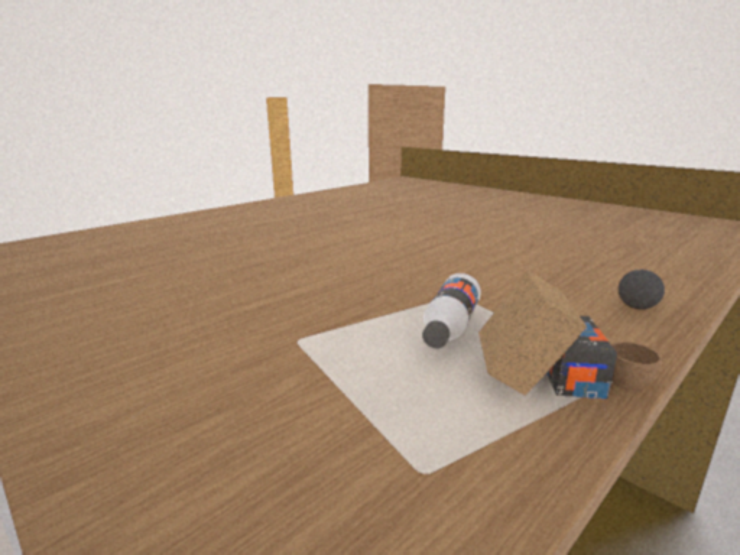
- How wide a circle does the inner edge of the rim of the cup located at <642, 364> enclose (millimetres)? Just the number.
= 43
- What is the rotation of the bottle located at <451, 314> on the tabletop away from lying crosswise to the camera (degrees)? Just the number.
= 67
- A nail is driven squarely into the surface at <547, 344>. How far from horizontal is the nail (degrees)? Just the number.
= 0
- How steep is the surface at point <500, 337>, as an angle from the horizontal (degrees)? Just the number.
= 59
